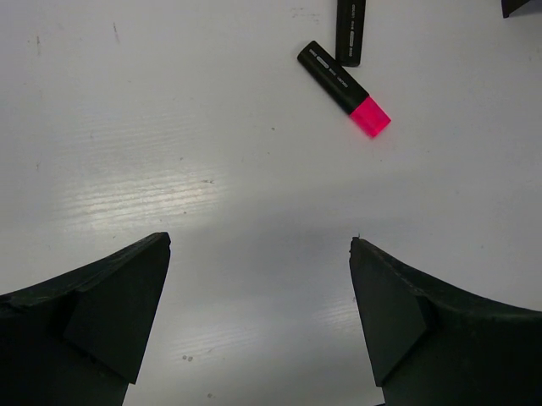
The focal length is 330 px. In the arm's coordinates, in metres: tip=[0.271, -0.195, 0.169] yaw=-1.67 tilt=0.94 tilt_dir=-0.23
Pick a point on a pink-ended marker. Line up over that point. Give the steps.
Pink-ended marker: at (347, 92)
Spot straight below the gripper: (235, 231)
Error right in the image ≈ 0.099 m
Error up in the image ≈ 0.126 m
Image right, in the arm's axes = (cos(yaw), sin(yaw)) = (cos(-1.67), sin(-1.67)) = (-0.099, -0.995)
Image up, in the arm's axes = (-sin(yaw), cos(yaw)) = (0.995, -0.099)
Move = error right * image right + error up * image up = 0.099 * (-0.099, -0.995) + 0.126 * (0.995, -0.099) = (0.116, -0.111) m
Goal = tip + move = (0.271, -0.195) + (0.116, -0.111) = (0.387, -0.306) m
Length of the move = sqrt(0.116^2 + (-0.111)^2) = 0.161 m
Lined up already (within 0.02 m)? 0.161 >= 0.02, so no
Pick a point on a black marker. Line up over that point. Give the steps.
Black marker: at (345, 17)
Spot straight below the gripper: (235, 231)
Error right in the image ≈ 0.097 m
Error up in the image ≈ 0.197 m
Image right, in the arm's axes = (cos(yaw), sin(yaw)) = (cos(-1.67), sin(-1.67)) = (-0.099, -0.995)
Image up, in the arm's axes = (-sin(yaw), cos(yaw)) = (0.995, -0.099)
Move = error right * image right + error up * image up = 0.097 * (-0.099, -0.995) + 0.197 * (0.995, -0.099) = (0.186, -0.116) m
Goal = tip + move = (0.271, -0.195) + (0.186, -0.116) = (0.457, -0.311) m
Length of the move = sqrt(0.186^2 + (-0.116)^2) = 0.219 m
Lined up already (within 0.02 m)? 0.219 >= 0.02, so no
